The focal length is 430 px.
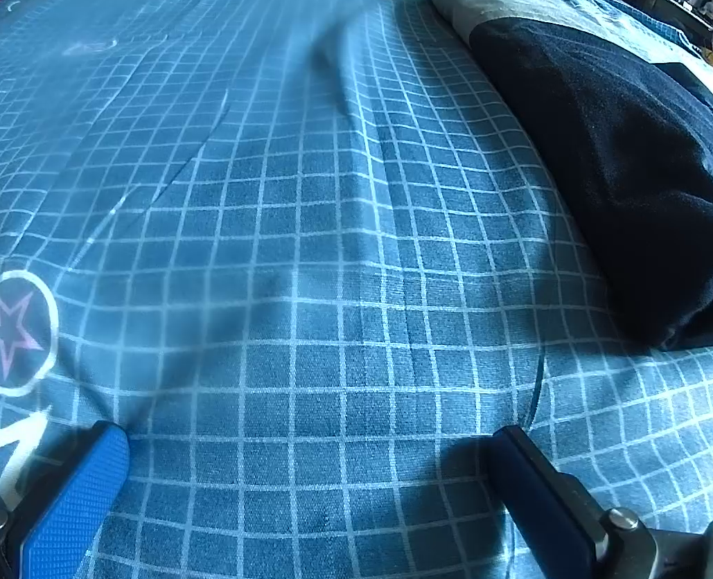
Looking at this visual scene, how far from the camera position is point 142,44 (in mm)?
229

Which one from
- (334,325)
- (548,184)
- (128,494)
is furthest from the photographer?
(548,184)

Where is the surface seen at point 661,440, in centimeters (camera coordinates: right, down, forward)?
(11.1, 5.1, 11.7)

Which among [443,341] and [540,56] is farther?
[540,56]

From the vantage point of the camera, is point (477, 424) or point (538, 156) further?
point (538, 156)

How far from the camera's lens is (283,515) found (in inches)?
3.77

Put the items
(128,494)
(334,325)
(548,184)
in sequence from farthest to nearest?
1. (548,184)
2. (334,325)
3. (128,494)

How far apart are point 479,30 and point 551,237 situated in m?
0.16

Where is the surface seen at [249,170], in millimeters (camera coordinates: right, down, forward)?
(-41, -47, 159)

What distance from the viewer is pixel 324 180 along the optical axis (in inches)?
6.20

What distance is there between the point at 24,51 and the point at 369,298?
35.6 cm

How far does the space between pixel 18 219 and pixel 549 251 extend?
211 millimetres

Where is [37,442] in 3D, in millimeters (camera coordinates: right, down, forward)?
(-92, 45, 94)

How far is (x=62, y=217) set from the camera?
0.448 ft

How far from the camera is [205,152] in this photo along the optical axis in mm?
164

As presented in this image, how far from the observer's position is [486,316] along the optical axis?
0.443 ft

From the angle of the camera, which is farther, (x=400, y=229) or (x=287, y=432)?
(x=400, y=229)

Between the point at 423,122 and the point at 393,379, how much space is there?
0.13 metres

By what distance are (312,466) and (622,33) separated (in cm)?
75.2

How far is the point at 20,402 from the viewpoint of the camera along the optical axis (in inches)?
3.85

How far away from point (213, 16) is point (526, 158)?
0.25m

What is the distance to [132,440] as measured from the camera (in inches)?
4.02

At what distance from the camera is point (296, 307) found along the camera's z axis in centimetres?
12.7
